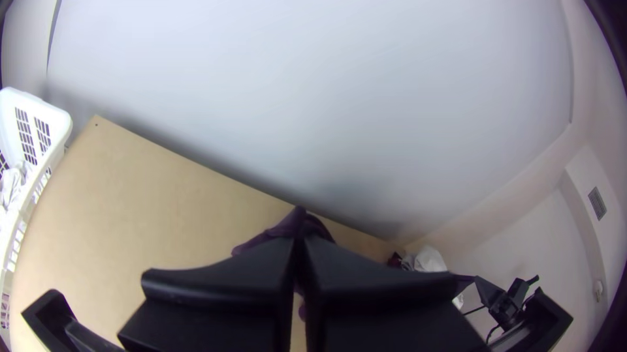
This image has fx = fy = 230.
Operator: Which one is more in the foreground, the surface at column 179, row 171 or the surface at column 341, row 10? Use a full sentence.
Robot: Between the surface at column 179, row 171 and the surface at column 341, row 10, the lens is nearest to the surface at column 341, row 10.
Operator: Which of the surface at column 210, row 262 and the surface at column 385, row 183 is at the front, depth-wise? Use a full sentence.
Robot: Looking at the surface at column 210, row 262 and the surface at column 385, row 183, the camera sits closer to the surface at column 210, row 262.
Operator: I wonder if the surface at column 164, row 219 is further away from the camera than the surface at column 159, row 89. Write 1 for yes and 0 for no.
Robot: 0
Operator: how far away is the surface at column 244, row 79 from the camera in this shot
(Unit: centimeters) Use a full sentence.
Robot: The z-distance from the camera to the surface at column 244, row 79 is 46.0 cm.
